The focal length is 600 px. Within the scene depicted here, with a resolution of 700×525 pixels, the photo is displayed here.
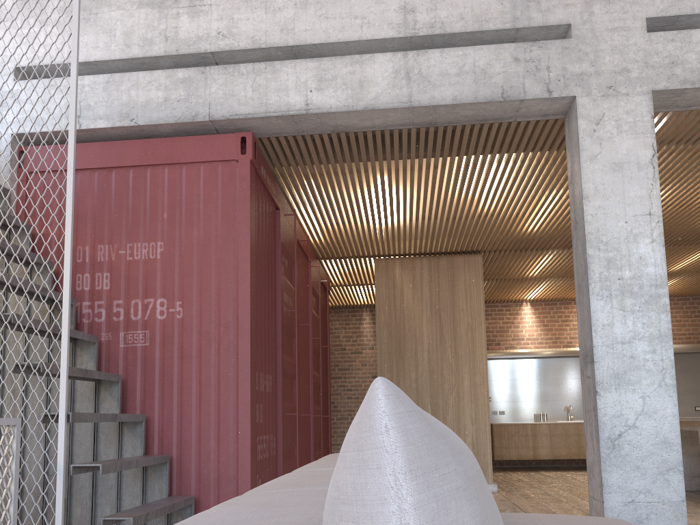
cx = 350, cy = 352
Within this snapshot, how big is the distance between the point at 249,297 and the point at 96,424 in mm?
1449

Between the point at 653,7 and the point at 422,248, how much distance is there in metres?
4.44

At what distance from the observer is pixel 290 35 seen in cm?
459

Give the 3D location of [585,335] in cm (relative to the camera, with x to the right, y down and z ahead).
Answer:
(168, -12, 428)

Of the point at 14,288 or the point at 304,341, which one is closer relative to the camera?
the point at 14,288

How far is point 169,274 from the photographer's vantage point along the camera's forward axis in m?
4.58

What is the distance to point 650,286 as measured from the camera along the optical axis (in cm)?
413

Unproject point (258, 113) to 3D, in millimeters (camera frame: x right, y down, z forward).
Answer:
(-691, -1815, 4540)

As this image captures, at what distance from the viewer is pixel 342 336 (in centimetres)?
1228

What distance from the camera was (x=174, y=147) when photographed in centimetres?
468

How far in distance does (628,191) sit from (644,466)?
1908 mm

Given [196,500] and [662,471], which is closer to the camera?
[662,471]

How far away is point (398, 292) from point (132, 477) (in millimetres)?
4832

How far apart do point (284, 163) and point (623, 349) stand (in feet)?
10.6

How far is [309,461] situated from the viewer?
7.15 meters

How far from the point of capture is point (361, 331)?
12.3 m

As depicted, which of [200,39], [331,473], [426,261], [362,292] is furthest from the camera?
[362,292]

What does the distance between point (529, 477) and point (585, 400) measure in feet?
18.4

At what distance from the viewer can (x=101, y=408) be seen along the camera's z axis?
440 centimetres

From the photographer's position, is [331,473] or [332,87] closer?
[331,473]

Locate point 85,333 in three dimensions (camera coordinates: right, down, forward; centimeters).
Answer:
(-189, -14, 429)

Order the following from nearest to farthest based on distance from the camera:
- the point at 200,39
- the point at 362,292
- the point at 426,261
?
the point at 200,39 → the point at 426,261 → the point at 362,292

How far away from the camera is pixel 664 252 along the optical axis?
4144 millimetres
